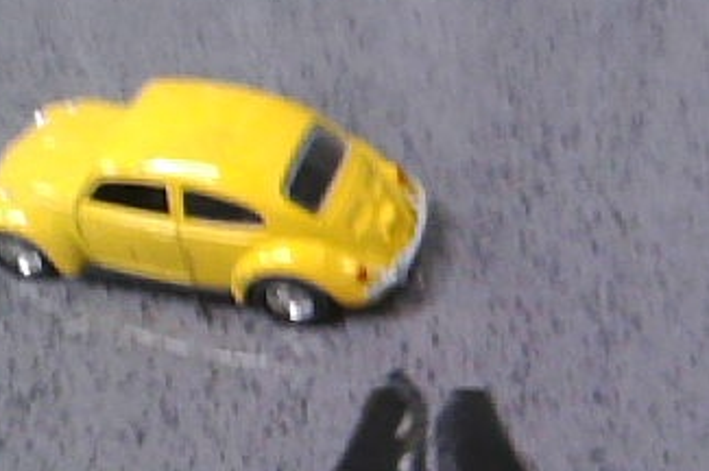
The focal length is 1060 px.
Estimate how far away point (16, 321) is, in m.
0.26
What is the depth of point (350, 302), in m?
0.24
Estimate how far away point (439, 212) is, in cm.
27.7
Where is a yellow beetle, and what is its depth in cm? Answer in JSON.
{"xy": [206, 184], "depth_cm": 23.5}
